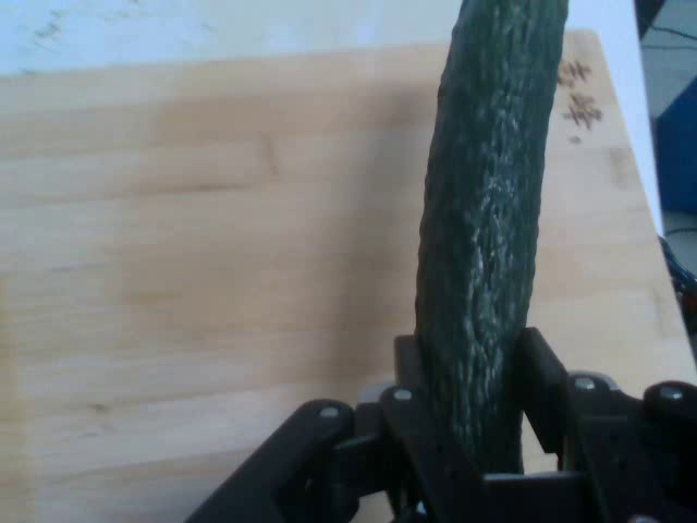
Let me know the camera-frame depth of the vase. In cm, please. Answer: can't see any vase
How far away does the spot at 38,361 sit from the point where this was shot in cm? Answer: 27.6
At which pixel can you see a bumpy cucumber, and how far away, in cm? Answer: 490,239, 17.5 cm
